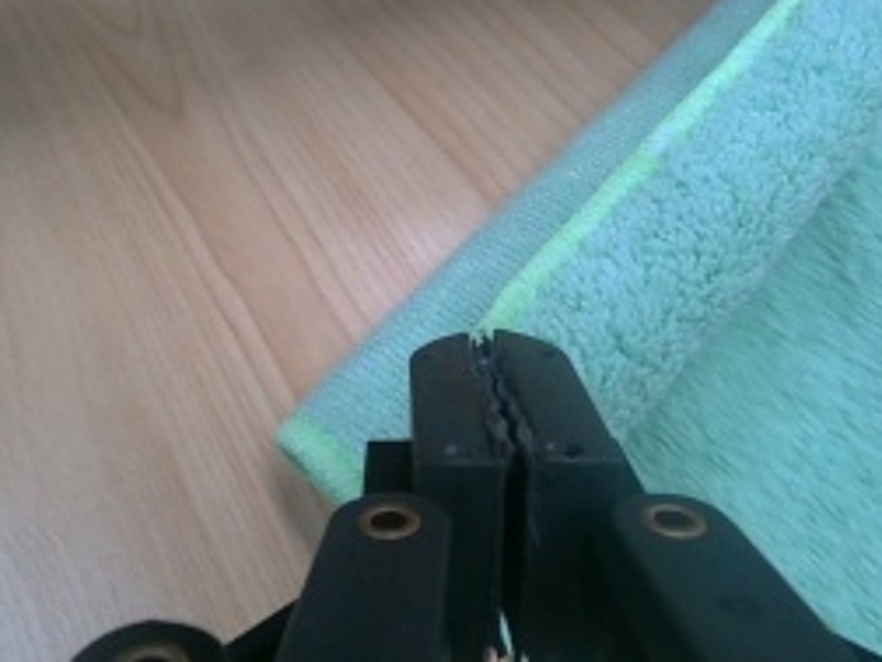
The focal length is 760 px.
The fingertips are 2.0 inches off the work surface.
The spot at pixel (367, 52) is 0.0 inches above the work surface.
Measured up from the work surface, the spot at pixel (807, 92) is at 1.1 inches.
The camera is 6.0 inches above the work surface.
